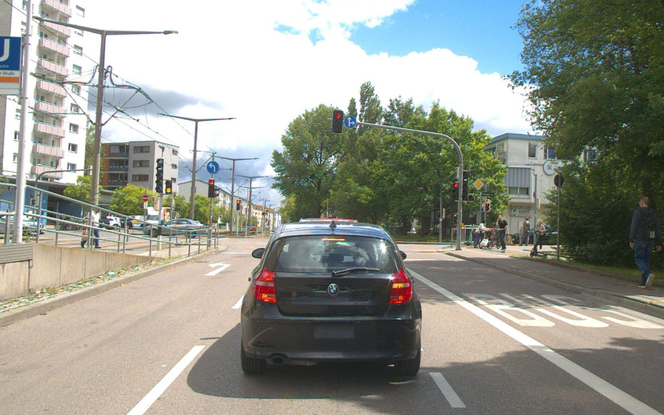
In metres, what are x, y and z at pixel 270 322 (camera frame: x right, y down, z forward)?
(-0.53, 0.95, 5.32)

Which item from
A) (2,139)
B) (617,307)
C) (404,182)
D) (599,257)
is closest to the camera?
(617,307)

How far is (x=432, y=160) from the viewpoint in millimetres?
60227

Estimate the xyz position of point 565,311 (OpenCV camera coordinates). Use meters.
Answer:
(3.92, 1.67, 10.25)

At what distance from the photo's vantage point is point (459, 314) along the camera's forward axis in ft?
31.8

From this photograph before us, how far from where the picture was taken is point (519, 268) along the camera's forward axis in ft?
59.4

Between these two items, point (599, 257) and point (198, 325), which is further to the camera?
point (599, 257)

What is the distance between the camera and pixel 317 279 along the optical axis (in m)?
5.26

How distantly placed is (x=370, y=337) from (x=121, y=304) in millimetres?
6354

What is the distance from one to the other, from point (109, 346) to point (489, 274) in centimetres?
1204

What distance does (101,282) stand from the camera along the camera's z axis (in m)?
12.4

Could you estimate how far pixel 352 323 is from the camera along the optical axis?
523 cm

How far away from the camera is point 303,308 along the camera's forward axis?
528cm

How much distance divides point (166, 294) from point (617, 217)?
49.9ft

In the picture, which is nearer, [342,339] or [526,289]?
[342,339]

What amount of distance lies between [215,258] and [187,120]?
32762 millimetres

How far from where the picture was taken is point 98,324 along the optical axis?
839 centimetres

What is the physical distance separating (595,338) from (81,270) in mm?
9395

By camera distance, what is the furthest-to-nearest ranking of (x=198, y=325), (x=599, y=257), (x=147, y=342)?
(x=599, y=257), (x=198, y=325), (x=147, y=342)

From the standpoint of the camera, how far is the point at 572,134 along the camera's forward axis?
14.0 m

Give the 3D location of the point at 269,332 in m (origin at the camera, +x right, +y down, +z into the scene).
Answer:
(-0.53, 1.02, 5.29)

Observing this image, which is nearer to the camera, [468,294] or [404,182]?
[468,294]

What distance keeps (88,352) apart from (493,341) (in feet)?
15.6
